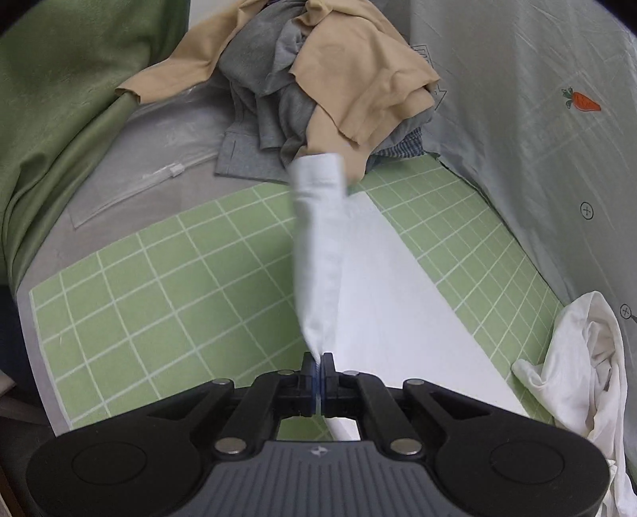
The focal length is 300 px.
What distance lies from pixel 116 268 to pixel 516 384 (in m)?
0.473

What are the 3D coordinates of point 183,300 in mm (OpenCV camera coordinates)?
(-118, 10, 241)

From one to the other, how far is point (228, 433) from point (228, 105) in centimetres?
47.6

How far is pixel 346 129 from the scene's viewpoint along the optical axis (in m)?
0.324

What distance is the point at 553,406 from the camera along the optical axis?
10.22 inches

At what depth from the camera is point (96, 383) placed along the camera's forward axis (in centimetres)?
18.1

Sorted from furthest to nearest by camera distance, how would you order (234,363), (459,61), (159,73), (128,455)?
(459,61) → (159,73) → (234,363) → (128,455)

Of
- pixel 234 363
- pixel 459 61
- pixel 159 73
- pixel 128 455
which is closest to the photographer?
pixel 128 455

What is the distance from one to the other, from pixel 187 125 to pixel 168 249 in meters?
0.220

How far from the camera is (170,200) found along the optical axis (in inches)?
11.23

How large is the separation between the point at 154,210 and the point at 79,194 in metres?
0.110

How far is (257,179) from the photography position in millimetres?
332

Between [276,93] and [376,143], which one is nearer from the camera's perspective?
[276,93]

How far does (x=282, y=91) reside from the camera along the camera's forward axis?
30.3 cm

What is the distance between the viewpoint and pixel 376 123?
0.331 m

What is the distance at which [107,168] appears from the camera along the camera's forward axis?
27.4 cm

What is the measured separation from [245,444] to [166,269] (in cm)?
23.2

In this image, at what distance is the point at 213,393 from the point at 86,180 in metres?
0.345

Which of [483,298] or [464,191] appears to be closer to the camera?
[483,298]

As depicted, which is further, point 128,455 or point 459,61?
point 459,61

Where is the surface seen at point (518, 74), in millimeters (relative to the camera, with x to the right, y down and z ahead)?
(335, -360, 309)

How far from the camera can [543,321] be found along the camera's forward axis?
382 mm

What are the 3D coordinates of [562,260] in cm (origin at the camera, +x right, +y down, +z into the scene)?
(45.3, -5.3, 40.9)
